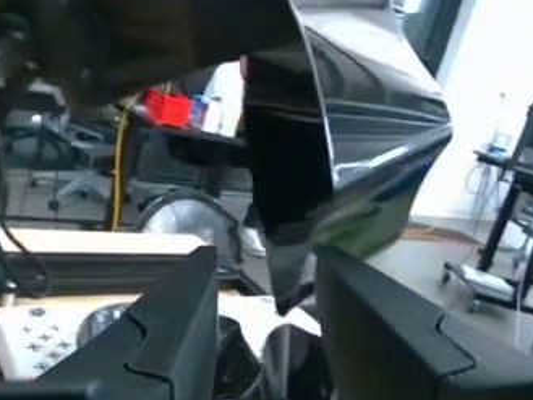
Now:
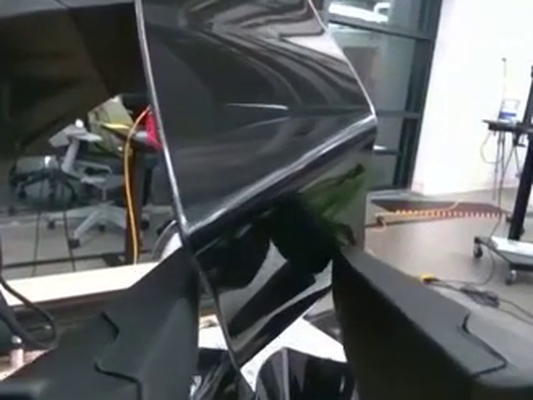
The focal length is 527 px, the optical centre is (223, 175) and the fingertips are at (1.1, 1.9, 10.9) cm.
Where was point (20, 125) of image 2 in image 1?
[104, 78]
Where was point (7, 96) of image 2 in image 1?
[105, 51]
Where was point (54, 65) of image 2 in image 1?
[154, 32]
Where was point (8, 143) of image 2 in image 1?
[98, 92]
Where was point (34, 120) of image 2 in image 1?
[117, 76]
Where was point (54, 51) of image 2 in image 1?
[159, 20]
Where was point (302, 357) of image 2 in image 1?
[304, 334]
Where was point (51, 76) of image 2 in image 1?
[146, 41]
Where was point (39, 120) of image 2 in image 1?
[124, 77]
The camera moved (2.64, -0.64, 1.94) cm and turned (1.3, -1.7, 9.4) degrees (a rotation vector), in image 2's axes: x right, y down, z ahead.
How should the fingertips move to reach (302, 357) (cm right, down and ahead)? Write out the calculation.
Same point in image 1: (304, 334)
Lens distortion: small
With the camera's turn undone = (304, 334) rotated by (-1.3, 1.7, -9.4) degrees = (347, 331)
Disparity in x = 347 - 302 = 45 px
Pixels from centre = 347 - 223 = 124 px
Depth = (focal length * move right - pixels from centre * move ahead) / disparity = (527 * 2.64 - 124 * 1.94) / 45 = (1391.28 - 240.56) / 45 = 1150.72 / 45 = 25.6 cm
Right of the camera = (x - centre x) * depth / focal length = (302 - 223) * 25.6 / 527 = 3.8 cm
Down from the camera = (y - centre y) * depth / focal length = (357 - 175) * 25.6 / 527 = 8.8 cm
From the fingertips = (right, down, depth) - fingertips = (3.8, 8.8, 25.6) - (1.1, 1.9, 10.9) = (2.7, 6.9, 14.7) cm
Is that point where the fingertips would close? no
